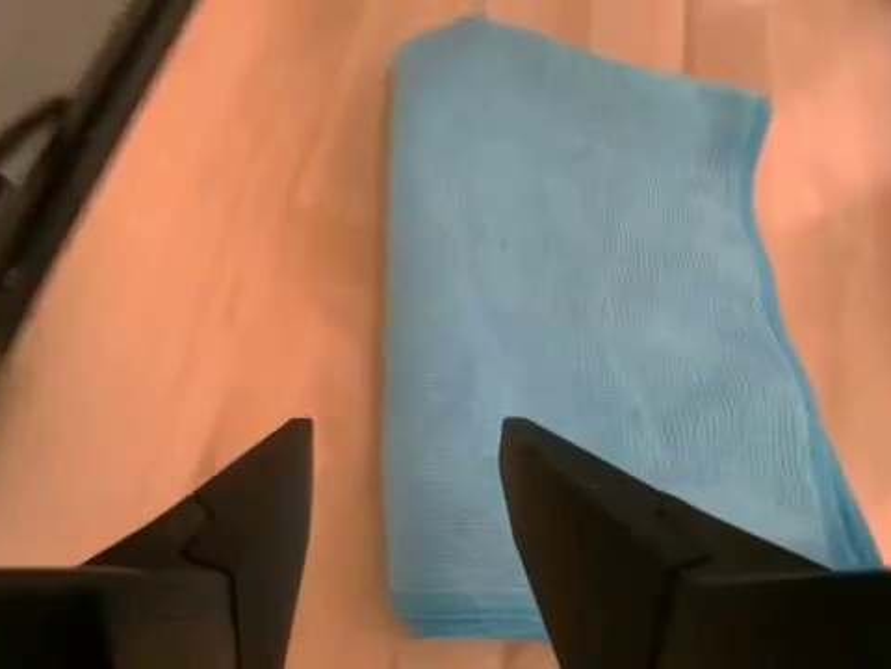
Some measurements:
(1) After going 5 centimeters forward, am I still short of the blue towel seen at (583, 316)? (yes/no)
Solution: yes
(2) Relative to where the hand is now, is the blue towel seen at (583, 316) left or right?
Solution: That's right.
